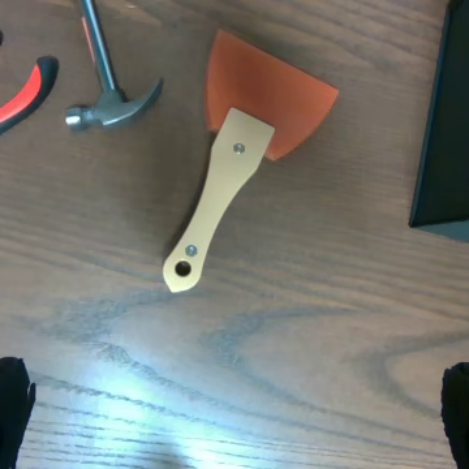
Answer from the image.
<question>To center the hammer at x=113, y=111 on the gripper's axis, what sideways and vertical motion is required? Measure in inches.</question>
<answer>It's 3 in to the left and 1 in up.</answer>
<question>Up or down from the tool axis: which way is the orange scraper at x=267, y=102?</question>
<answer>Go up.</answer>
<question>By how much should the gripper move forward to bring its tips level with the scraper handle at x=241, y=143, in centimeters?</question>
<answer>Something like 21 cm.</answer>
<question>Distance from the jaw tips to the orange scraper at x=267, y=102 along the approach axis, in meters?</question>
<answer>Approx. 0.24 m.</answer>
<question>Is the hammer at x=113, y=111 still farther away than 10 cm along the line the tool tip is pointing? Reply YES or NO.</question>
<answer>YES.</answer>
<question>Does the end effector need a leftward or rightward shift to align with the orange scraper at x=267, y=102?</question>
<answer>Right!</answer>
